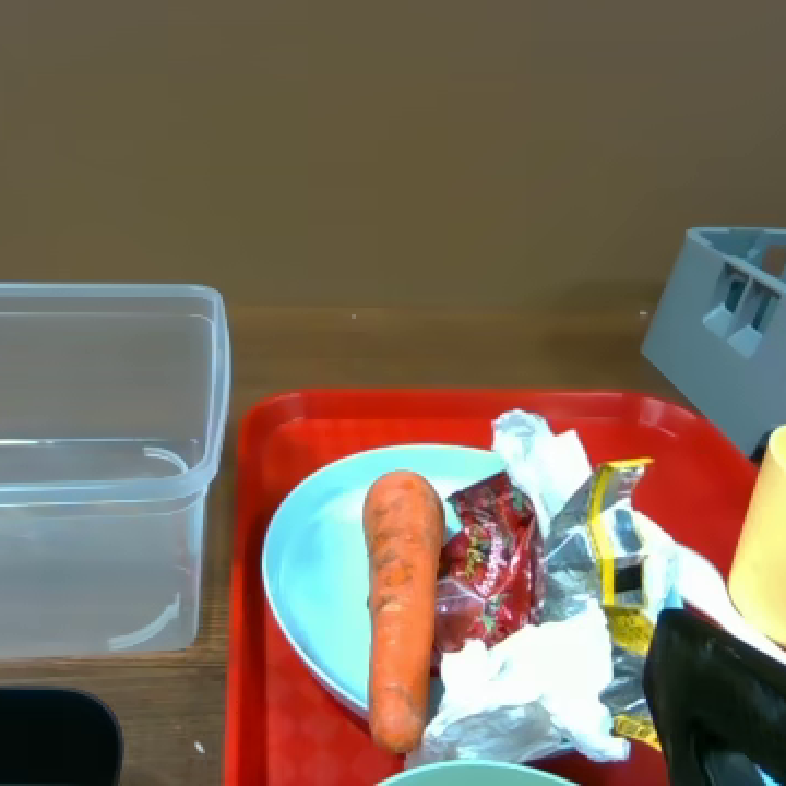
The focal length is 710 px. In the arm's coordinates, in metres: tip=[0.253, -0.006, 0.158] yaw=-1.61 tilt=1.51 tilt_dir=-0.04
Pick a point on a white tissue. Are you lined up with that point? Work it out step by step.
White tissue: at (522, 710)
Going straight down, the gripper lands: below the picture
Gap right in the picture ~ 0.078 m
Gap up in the picture ~ 0.085 m
Picture right, in the arm's axes = (cos(yaw), sin(yaw)) = (cos(-1.61), sin(-1.61)) = (-0.039, -0.999)
Picture up, in the arm's axes = (-sin(yaw), cos(yaw)) = (0.999, -0.039)
Move = gap right * picture right + gap up * picture up = 0.078 * (-0.039, -0.999) + 0.085 * (0.999, -0.039) = (0.082, -0.081) m
Goal = tip + move = (0.253, -0.006) + (0.082, -0.081) = (0.335, -0.087) m
Length of the move = sqrt(0.082**2 + (-0.081)**2) = 0.115 m
Lined up (within 0.02 m)? 0.115 >= 0.02, so no
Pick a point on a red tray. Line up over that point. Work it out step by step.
Red tray: at (295, 739)
Going straight down, the gripper lands: below the picture
Gap right in the picture ~ 0.005 m
Gap up in the picture ~ 0.101 m
Picture right, in the arm's axes = (cos(yaw), sin(yaw)) = (cos(-1.61), sin(-1.61)) = (-0.039, -0.999)
Picture up, in the arm's axes = (-sin(yaw), cos(yaw)) = (0.999, -0.039)
Move = gap right * picture right + gap up * picture up = 0.005 * (-0.039, -0.999) + 0.101 * (0.999, -0.039) = (0.101, -0.009) m
Goal = tip + move = (0.253, -0.006) + (0.101, -0.009) = (0.354, -0.015) m
Length of the move = sqrt(0.101**2 + (-0.009)**2) = 0.101 m
Lined up to begin with (within 0.02 m)? 0.101 >= 0.02, so no
